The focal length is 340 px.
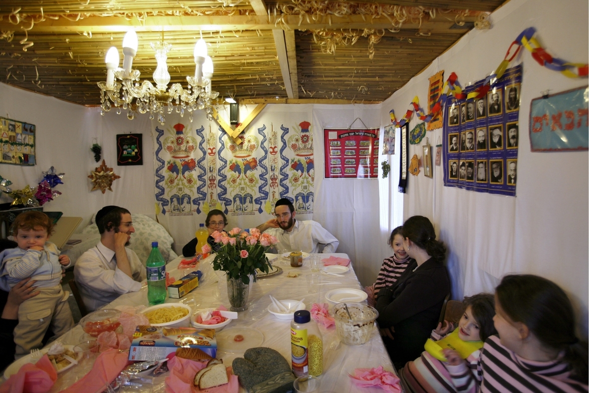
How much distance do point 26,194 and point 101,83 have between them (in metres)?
1.77

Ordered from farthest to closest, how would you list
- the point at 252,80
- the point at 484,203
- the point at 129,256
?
1. the point at 252,80
2. the point at 129,256
3. the point at 484,203

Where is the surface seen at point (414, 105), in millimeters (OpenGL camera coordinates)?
(1034, 786, -2975)

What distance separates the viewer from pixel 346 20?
1959 millimetres

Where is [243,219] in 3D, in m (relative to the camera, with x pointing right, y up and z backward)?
(-0.64, -0.29, -4.31)

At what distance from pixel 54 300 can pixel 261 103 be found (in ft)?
9.71

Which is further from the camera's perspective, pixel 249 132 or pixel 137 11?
pixel 249 132

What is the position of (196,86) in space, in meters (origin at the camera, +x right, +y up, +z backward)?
(-0.62, 0.69, -2.17)

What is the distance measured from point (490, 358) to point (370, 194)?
3115mm

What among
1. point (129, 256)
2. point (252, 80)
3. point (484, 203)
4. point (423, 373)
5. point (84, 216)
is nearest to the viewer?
point (423, 373)

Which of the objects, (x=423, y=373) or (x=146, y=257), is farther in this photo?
(x=146, y=257)

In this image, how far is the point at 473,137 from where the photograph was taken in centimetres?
201

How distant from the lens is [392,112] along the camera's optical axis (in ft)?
12.0

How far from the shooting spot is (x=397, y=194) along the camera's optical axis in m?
3.61

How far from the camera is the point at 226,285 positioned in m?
1.98

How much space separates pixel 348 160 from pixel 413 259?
2033 millimetres

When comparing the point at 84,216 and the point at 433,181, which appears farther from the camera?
the point at 84,216

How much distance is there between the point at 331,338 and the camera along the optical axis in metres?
1.59

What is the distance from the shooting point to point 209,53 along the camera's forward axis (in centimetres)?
260

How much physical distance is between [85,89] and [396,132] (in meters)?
3.23

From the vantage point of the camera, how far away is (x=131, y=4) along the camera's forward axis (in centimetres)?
188

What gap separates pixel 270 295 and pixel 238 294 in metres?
0.27

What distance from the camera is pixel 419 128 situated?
2924 mm
